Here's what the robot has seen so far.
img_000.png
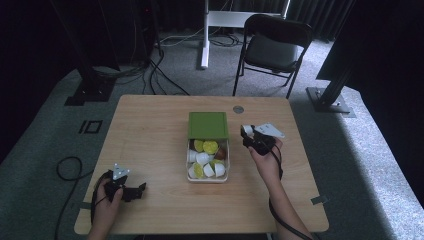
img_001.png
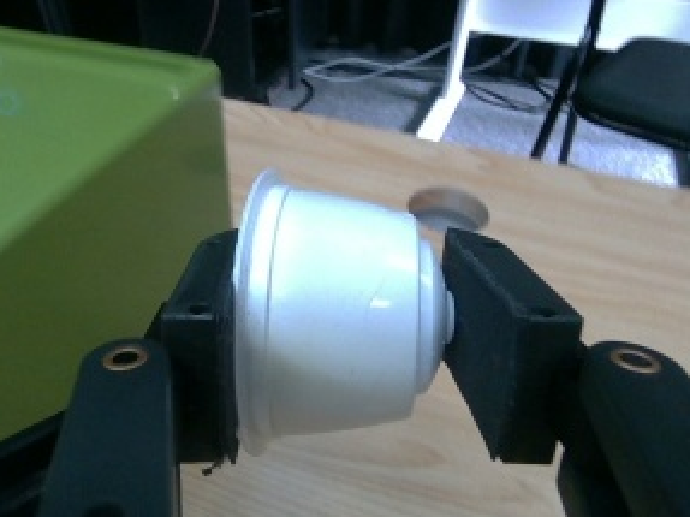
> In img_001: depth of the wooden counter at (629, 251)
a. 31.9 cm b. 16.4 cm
a
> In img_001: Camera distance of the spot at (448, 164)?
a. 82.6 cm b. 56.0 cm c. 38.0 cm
c
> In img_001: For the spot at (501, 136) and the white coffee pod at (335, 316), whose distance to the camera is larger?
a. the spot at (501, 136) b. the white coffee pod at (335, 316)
a
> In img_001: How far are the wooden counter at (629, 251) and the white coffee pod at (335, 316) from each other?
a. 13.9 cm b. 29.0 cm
b
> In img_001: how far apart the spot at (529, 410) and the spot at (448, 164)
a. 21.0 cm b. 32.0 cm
b
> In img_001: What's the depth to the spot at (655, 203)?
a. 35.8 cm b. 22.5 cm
a
